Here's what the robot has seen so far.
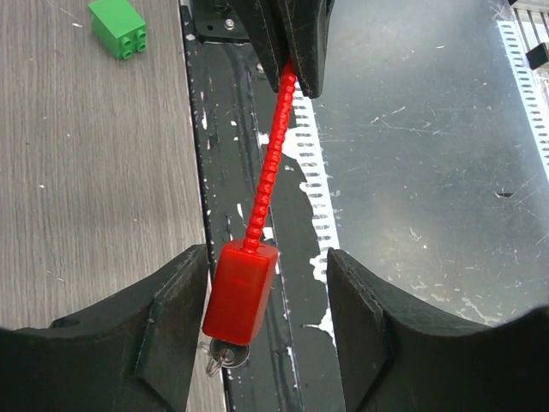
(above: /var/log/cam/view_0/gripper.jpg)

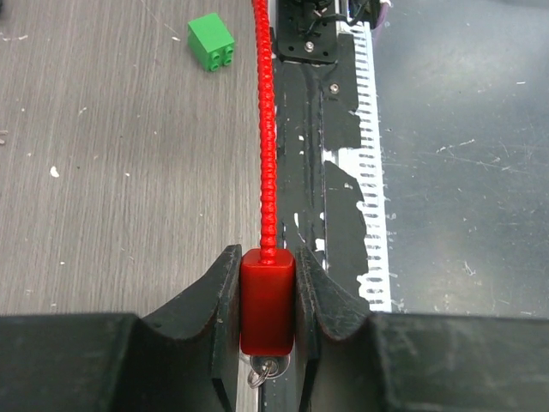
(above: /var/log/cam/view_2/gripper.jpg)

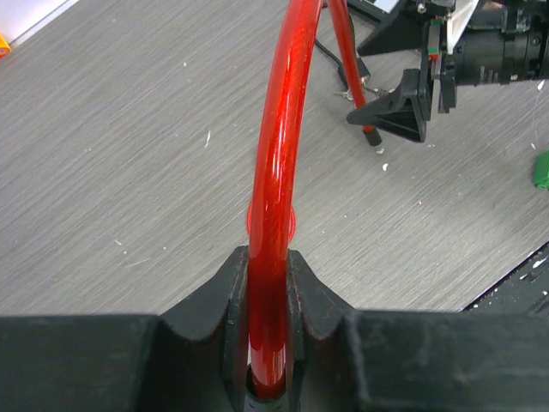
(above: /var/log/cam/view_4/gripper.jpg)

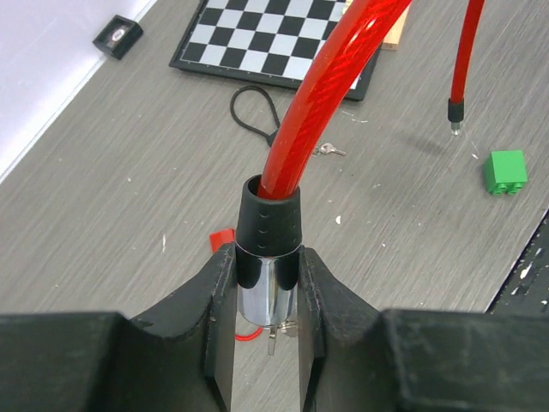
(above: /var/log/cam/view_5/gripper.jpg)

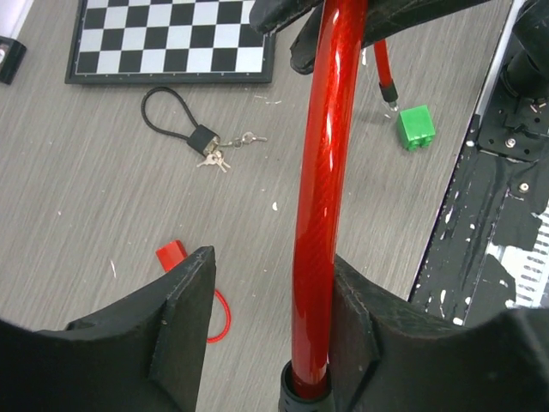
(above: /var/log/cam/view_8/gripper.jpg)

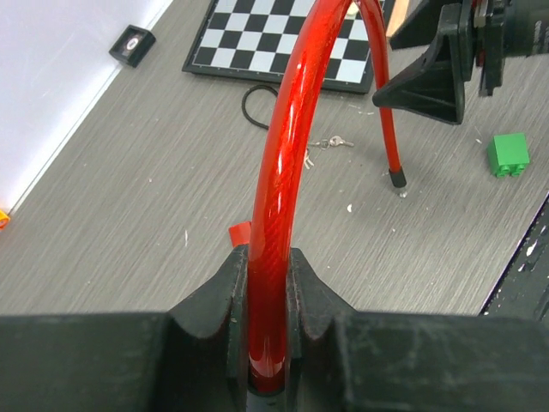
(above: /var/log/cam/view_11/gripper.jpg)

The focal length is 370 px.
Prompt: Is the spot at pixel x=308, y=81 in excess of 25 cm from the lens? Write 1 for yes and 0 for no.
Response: 0

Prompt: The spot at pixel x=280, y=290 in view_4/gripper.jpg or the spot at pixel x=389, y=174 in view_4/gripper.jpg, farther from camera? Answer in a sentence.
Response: As for the spot at pixel x=280, y=290 in view_4/gripper.jpg and the spot at pixel x=389, y=174 in view_4/gripper.jpg, the farther away is the spot at pixel x=389, y=174 in view_4/gripper.jpg.

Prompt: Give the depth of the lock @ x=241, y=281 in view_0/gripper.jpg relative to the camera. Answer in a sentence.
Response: The z-distance from the camera to the lock @ x=241, y=281 in view_0/gripper.jpg is 11.8 cm.

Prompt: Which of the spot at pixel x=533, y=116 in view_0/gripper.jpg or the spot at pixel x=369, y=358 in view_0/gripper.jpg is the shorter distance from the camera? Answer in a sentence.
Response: Between the spot at pixel x=369, y=358 in view_0/gripper.jpg and the spot at pixel x=533, y=116 in view_0/gripper.jpg, the nearer to the camera turns out to be the spot at pixel x=369, y=358 in view_0/gripper.jpg.

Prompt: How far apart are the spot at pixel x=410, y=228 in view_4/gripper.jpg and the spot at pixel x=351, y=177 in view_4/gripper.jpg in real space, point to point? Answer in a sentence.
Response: Between the spot at pixel x=410, y=228 in view_4/gripper.jpg and the spot at pixel x=351, y=177 in view_4/gripper.jpg, the distance is 9.8 cm.

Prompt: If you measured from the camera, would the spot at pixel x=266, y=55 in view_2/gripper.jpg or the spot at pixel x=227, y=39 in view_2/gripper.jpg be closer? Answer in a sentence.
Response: In the comparison between the spot at pixel x=266, y=55 in view_2/gripper.jpg and the spot at pixel x=227, y=39 in view_2/gripper.jpg, the closer to the camera is the spot at pixel x=266, y=55 in view_2/gripper.jpg.

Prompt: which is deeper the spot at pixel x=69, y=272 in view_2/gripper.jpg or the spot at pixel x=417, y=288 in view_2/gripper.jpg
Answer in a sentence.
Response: Seen from the camera, of the spot at pixel x=69, y=272 in view_2/gripper.jpg and the spot at pixel x=417, y=288 in view_2/gripper.jpg the further one is the spot at pixel x=417, y=288 in view_2/gripper.jpg.

